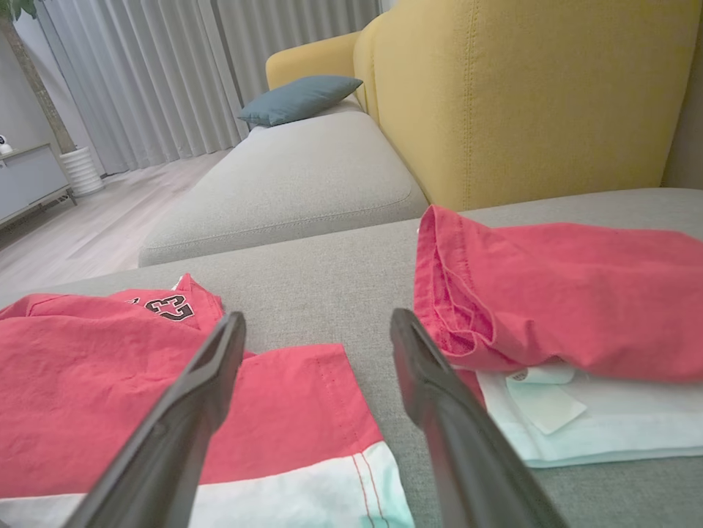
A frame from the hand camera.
The spot at pixel 220,125 sits 357 cm from the camera.
The spot at pixel 109,69 sits 327 cm from the camera.
The spot at pixel 64,457 sits 15 cm from the camera.
